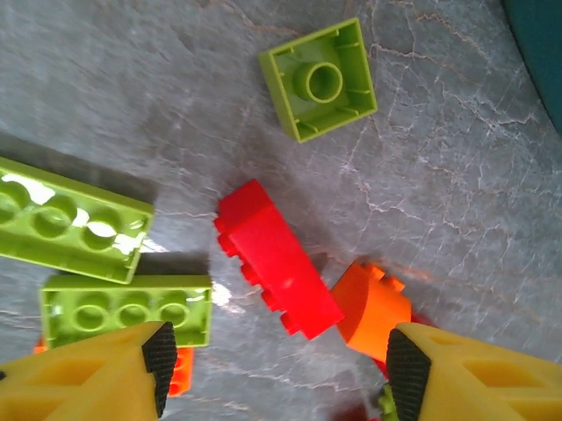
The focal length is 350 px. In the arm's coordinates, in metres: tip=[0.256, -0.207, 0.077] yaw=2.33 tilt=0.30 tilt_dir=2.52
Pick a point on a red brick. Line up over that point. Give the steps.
Red brick: pixel (277, 258)
Spot straight below the gripper: (252, 271)
Offset right in the image ≈ 0.009 m
Offset up in the image ≈ 0.004 m
Image right, in the arm's axes = (cos(yaw), sin(yaw)) = (cos(2.33), sin(2.33)) = (-0.688, 0.725)
Image up, in the arm's axes = (-sin(yaw), cos(yaw)) = (-0.725, -0.688)
Move = offset right · image right + offset up · image up = 0.009 · (-0.688, 0.725) + 0.004 · (-0.725, -0.688) = (-0.009, 0.004) m
Goal = tip + move = (0.256, -0.207) + (-0.009, 0.004) = (0.247, -0.203) m
Length of the move = √((-0.009)² + 0.004²) = 0.010 m
Lined up before the move (within 0.02 m)? 0.010 < 0.02, so yes
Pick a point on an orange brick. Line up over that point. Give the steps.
Orange brick: pixel (373, 303)
Spot straight below the gripper: (252, 271)
Offset right in the image ≈ 0.055 m
Offset up in the image ≈ -0.032 m
Image right, in the arm's axes = (cos(yaw), sin(yaw)) = (cos(2.33), sin(2.33)) = (-0.688, 0.725)
Image up, in the arm's axes = (-sin(yaw), cos(yaw)) = (-0.725, -0.688)
Move = offset right · image right + offset up · image up = 0.055 · (-0.688, 0.725) + (-0.032) · (-0.725, -0.688) = (-0.015, 0.062) m
Goal = tip + move = (0.256, -0.207) + (-0.015, 0.062) = (0.241, -0.145) m
Length of the move = √((-0.015)² + 0.062²) = 0.064 m
Lined up before the move (within 0.02 m)? 0.064 ≥ 0.02, so no
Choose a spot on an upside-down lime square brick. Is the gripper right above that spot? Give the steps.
Upside-down lime square brick: pixel (320, 81)
Spot straight below the gripper: (252, 271)
Offset right in the image ≈ 0.032 m
Offset up in the image ≈ 0.063 m
Image right, in the arm's axes = (cos(yaw), sin(yaw)) = (cos(2.33), sin(2.33)) = (-0.688, 0.725)
Image up, in the arm's axes = (-sin(yaw), cos(yaw)) = (-0.725, -0.688)
Move = offset right · image right + offset up · image up = 0.032 · (-0.688, 0.725) + 0.063 · (-0.725, -0.688) = (-0.068, -0.020) m
Goal = tip + move = (0.256, -0.207) + (-0.068, -0.020) = (0.188, -0.227) m
Length of the move = √((-0.068)² + (-0.020)²) = 0.071 m
Lined up (within 0.02 m)? 0.071 ≥ 0.02, so no
